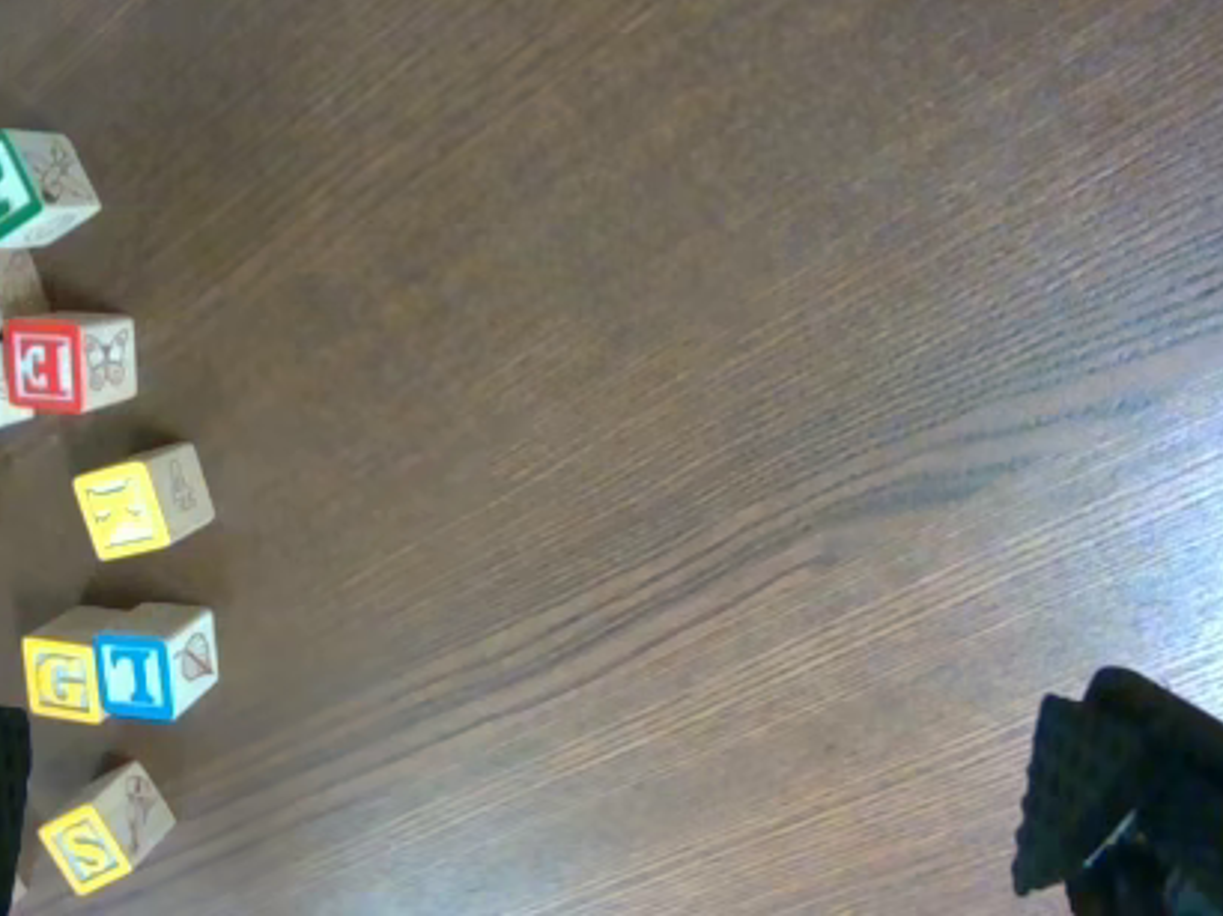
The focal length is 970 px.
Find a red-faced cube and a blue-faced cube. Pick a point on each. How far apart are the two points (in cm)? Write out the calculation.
Red-faced cube: pixel (73, 347), depth: about 32.1 cm
Blue-faced cube: pixel (159, 660), depth: about 33.3 cm
Gap across the image: about 11.1 cm
Depth gap = 33.3 - 32.1 = 1.2 cm
Total distance = sqrt(gap across the image^2 + depth gap^2) = sqrt(11.1^2 + 1.2^2) = 11.2 cm
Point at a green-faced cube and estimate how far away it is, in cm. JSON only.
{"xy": [19, 183], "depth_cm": 31.5}
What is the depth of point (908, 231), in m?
0.28
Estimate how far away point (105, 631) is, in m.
0.34
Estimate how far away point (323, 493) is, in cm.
34.0
